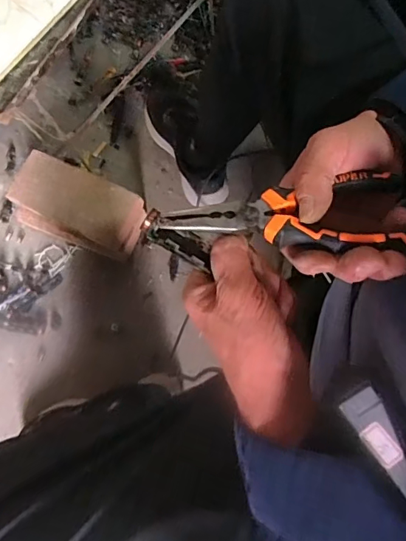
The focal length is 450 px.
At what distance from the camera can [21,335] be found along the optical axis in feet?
2.749

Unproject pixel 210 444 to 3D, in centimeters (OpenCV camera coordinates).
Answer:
(0.8, 12.8, 40.3)

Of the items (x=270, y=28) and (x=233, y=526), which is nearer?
(x=233, y=526)

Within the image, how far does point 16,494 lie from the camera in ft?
1.177

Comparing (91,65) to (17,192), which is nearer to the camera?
(17,192)

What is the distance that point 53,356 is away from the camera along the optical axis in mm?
827

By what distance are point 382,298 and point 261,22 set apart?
0.298 meters

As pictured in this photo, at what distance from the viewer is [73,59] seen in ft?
2.900

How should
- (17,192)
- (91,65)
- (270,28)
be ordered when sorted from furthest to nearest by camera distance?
1. (91,65)
2. (17,192)
3. (270,28)

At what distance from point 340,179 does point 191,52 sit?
27.67 inches

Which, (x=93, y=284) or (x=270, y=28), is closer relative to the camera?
(x=270, y=28)

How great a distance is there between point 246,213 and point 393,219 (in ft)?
0.305

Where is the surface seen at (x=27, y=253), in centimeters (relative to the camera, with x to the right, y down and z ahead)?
(-32.2, -4.7, 85.0)

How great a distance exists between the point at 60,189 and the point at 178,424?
1.622ft

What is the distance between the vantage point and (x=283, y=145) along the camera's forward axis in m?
0.490

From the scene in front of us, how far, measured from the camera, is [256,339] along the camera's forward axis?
277 mm

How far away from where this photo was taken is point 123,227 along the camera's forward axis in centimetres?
77.0

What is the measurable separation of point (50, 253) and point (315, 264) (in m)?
0.668

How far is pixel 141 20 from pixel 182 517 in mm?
868

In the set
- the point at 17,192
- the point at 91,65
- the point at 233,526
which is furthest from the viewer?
the point at 91,65

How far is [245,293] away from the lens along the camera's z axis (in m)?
0.280

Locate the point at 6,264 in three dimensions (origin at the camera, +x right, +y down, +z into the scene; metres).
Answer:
(-0.355, -0.027, 0.846)

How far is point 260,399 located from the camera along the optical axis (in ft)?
0.922
